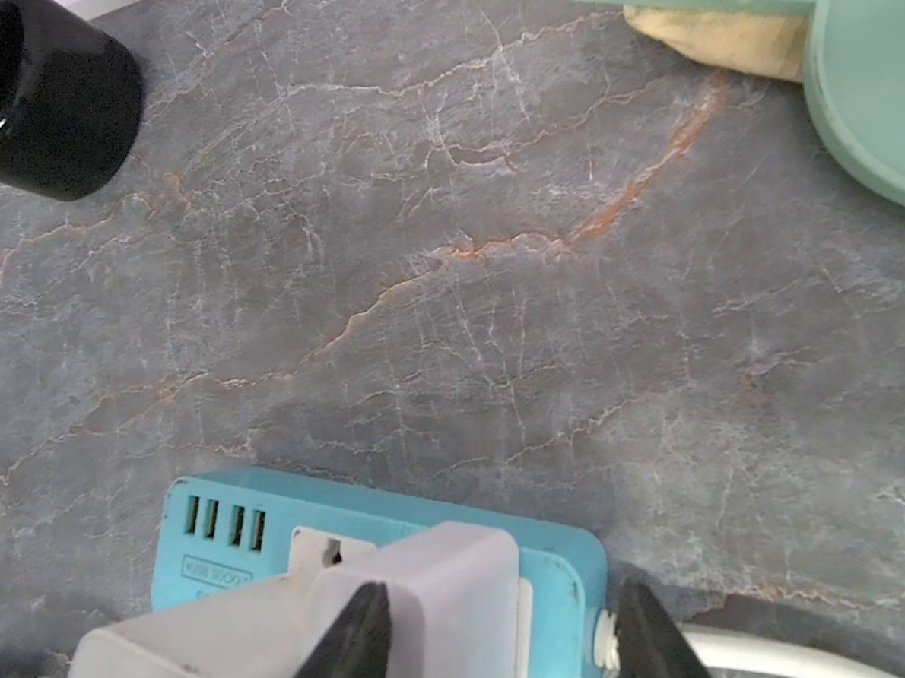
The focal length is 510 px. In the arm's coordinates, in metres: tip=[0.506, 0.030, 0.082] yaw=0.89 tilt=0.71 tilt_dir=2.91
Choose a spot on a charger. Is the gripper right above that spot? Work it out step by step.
Charger: at (446, 569)
Spot straight below the gripper: (555, 562)
Error right in the image ≈ -0.011 m
Error up in the image ≈ 0.007 m
Image right, in the arm's axes = (cos(yaw), sin(yaw)) = (cos(0.89), sin(0.89)) = (0.629, 0.777)
Image up, in the arm's axes = (-sin(yaw), cos(yaw)) = (-0.777, 0.629)
Move = error right × image right + error up × image up = -0.011 × (0.629, 0.777) + 0.007 × (-0.777, 0.629) = (-0.012, -0.004) m
New position = tip + move = (0.506, 0.030) + (-0.012, -0.004) = (0.494, 0.026) m
Length of the move = √((-0.012)² + (-0.004)²) = 0.013 m
Lined up (within 0.02 m)? 0.013 < 0.02, so yes
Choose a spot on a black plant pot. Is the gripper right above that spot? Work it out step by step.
Black plant pot: at (25, 96)
Spot straight below the gripper: (555, 562)
Error right in the image ≈ -0.243 m
Error up in the image ≈ 0.170 m
Image right, in the arm's axes = (cos(yaw), sin(yaw)) = (cos(0.89), sin(0.89)) = (0.629, 0.777)
Image up, in the arm's axes = (-sin(yaw), cos(yaw)) = (-0.777, 0.629)
Move = error right × image right + error up × image up = -0.243 × (0.629, 0.777) + 0.170 × (-0.777, 0.629) = (-0.285, -0.082) m
New position = tip + move = (0.506, 0.030) + (-0.285, -0.082) = (0.221, -0.052) m
Length of the move = √((-0.285)² + (-0.082)²) = 0.297 m
Lined up (within 0.02 m)? 0.297 ≥ 0.02, so no
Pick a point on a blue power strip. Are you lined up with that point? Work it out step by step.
Blue power strip: at (207, 553)
Spot straight below the gripper: (555, 562)
Error right in the image ≈ -0.125 m
Error up in the image ≈ -0.010 m
Image right, in the arm's axes = (cos(yaw), sin(yaw)) = (cos(0.89), sin(0.89)) = (0.629, 0.777)
Image up, in the arm's axes = (-sin(yaw), cos(yaw)) = (-0.777, 0.629)
Move = error right × image right + error up × image up = -0.125 × (0.629, 0.777) + (-0.010) × (-0.777, 0.629) = (-0.071, -0.103) m
New position = tip + move = (0.506, 0.030) + (-0.071, -0.103) = (0.435, -0.073) m
Length of the move = √((-0.071)² + (-0.103)²) = 0.125 m
Lined up (within 0.02 m)? 0.125 ≥ 0.02, so no
